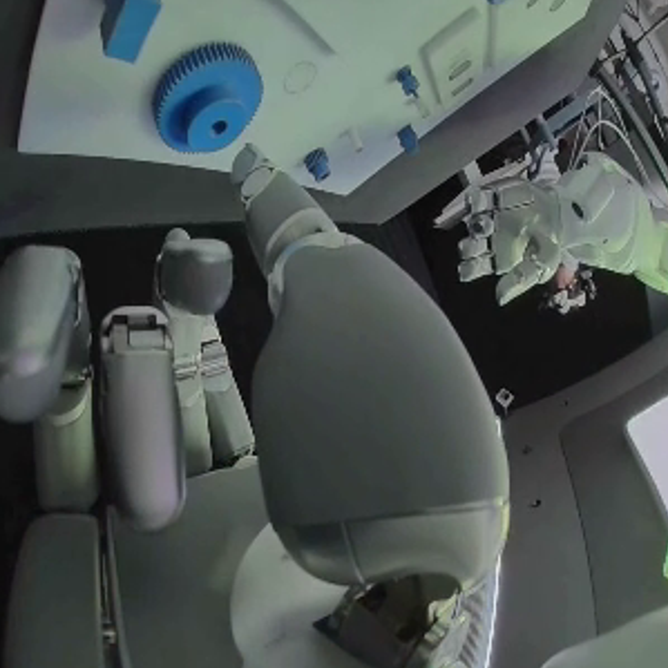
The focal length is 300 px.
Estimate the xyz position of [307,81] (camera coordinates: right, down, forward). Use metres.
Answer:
(-0.012, -0.130, 0.167)

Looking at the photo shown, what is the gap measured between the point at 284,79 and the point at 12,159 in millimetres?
162

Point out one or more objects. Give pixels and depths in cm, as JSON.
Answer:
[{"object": "gear", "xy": [208, 99], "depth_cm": 11.3}]

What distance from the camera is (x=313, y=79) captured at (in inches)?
6.59

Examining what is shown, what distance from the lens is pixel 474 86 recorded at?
27.9 centimetres

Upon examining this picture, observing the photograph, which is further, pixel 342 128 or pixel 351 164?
pixel 351 164

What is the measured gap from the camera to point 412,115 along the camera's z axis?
28.7 centimetres

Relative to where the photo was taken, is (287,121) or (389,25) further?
(287,121)

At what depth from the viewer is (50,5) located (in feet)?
0.145

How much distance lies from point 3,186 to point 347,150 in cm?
29.8

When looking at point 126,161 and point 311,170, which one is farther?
point 311,170

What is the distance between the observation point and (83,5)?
53mm

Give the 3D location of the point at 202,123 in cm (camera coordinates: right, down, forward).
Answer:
(-6.0, -8.1, 12.0)

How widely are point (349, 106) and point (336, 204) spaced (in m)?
0.236

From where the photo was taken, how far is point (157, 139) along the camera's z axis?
0.139 m

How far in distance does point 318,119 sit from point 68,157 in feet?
0.594

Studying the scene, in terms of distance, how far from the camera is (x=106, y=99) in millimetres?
94

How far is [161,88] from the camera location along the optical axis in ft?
0.343
